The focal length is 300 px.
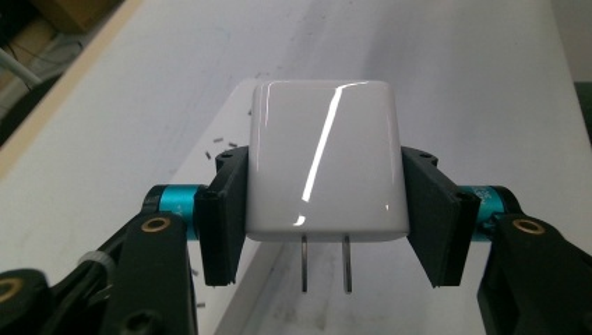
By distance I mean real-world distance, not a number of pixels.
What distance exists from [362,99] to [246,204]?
5.0 cm

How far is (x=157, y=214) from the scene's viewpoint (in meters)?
0.07

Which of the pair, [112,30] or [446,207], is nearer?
[446,207]

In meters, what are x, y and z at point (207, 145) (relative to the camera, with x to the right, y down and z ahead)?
(-0.064, -0.015, 0.223)

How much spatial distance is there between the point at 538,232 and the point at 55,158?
0.41 metres

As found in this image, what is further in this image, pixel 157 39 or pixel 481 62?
pixel 157 39

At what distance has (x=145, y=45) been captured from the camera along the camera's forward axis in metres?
0.44

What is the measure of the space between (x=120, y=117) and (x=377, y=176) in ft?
1.12

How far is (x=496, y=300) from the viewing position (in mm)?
68

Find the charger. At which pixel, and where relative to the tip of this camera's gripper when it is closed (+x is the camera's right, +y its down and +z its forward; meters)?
(326, 159), offset (-0.001, -0.009, -0.020)

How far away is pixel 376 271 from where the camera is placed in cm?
16.9

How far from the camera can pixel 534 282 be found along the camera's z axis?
2.15 inches

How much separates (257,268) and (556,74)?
24.2 cm

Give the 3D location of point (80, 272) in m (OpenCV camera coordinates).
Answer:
(-0.047, 0.023, 0.066)

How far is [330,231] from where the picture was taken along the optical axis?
8.8 centimetres

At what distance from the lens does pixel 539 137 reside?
0.615ft

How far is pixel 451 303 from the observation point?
0.15m

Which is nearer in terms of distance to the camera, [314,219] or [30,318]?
[30,318]
